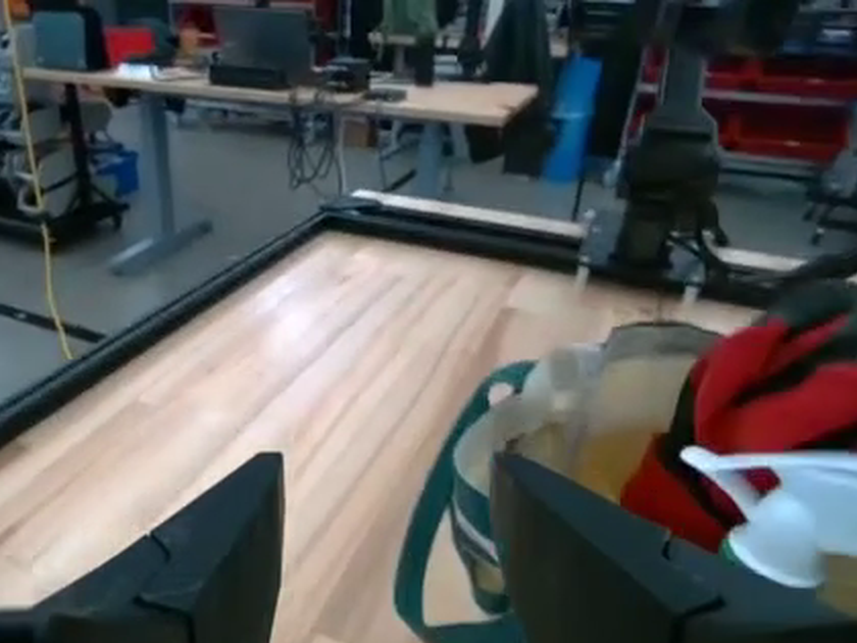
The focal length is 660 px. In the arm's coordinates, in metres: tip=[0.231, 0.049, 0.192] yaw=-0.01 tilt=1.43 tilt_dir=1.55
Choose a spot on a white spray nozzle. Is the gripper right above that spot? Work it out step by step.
White spray nozzle: pixel (827, 509)
Spot straight below the gripper: below the image
Error right in the image: about 0.138 m
Error up in the image: about 0.063 m
Image right, in the arm's axes = (cos(yaw), sin(yaw)) = (cos(-0.01), sin(-0.01)) = (1.000, -0.010)
Image up, in the arm's axes = (-sin(yaw), cos(yaw)) = (0.010, 1.000)
Move = error right * image right + error up * image up = 0.138 * (1.000, -0.010) + 0.063 * (0.010, 1.000) = (0.139, 0.062) m
New position = tip + move = (0.231, 0.049) + (0.139, 0.062) = (0.370, 0.111) m
Length of the move = sqrt(0.139^2 + 0.062^2) = 0.152 m
Lined up (within 0.02 m)? 0.152 >= 0.02, so no
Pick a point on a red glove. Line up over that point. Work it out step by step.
Red glove: pixel (817, 399)
Spot straight below the gripper: below the image
Error right in the image: about 0.138 m
Error up in the image: about 0.084 m
Image right, in the arm's axes = (cos(yaw), sin(yaw)) = (cos(-0.01), sin(-0.01)) = (1.000, -0.010)
Image up, in the arm's axes = (-sin(yaw), cos(yaw)) = (0.010, 1.000)
Move = error right * image right + error up * image up = 0.138 * (1.000, -0.010) + 0.084 * (0.010, 1.000) = (0.139, 0.083) m
New position = tip + move = (0.231, 0.049) + (0.139, 0.083) = (0.370, 0.132) m
Length of the move = sqrt(0.139^2 + 0.083^2) = 0.162 m
Lined up already (within 0.02 m)? 0.162 >= 0.02, so no
